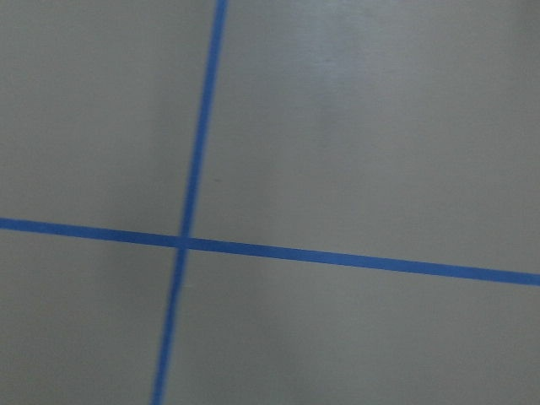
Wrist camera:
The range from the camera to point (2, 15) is 34.1 centimeters.
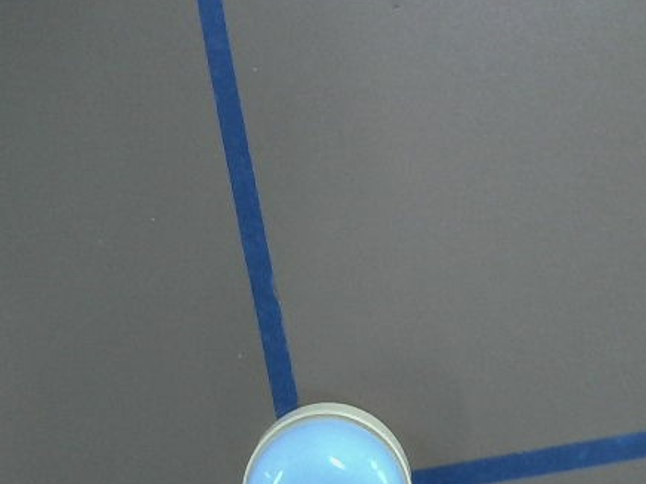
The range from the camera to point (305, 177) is 27.1 centimeters.
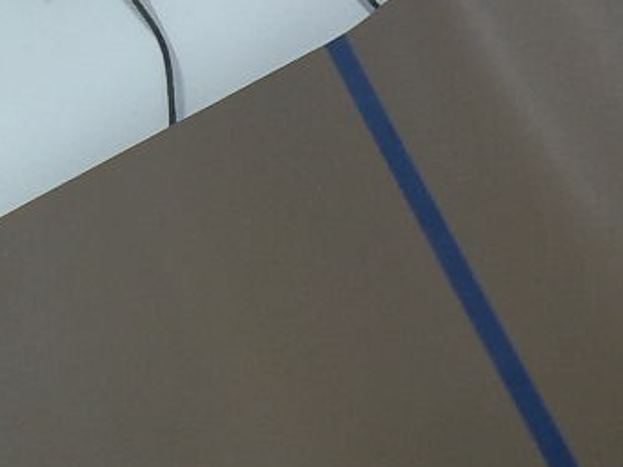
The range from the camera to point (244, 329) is 35.9 centimeters.
